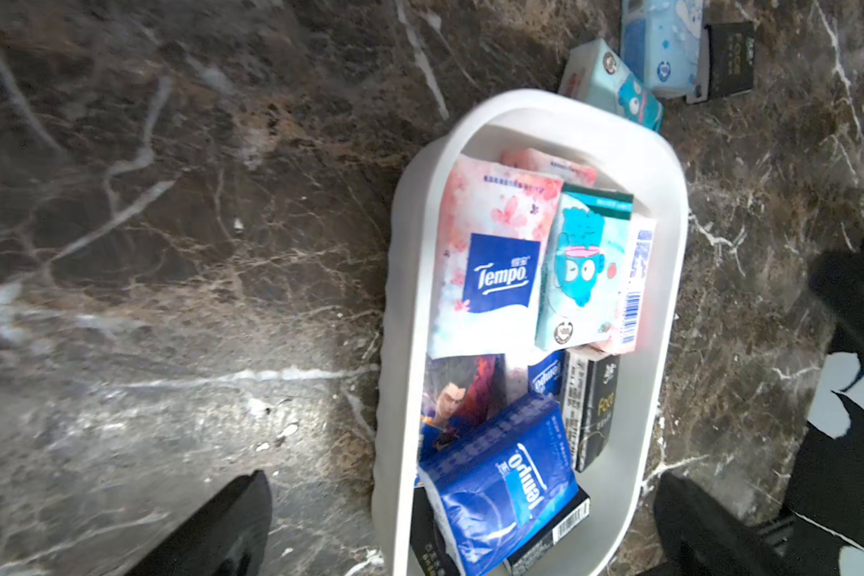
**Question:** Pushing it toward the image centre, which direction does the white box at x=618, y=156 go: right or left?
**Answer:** left

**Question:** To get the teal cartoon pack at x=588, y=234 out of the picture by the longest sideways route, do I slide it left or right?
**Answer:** left

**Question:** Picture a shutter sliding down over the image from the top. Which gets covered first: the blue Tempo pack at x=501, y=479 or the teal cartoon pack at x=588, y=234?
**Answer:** the teal cartoon pack

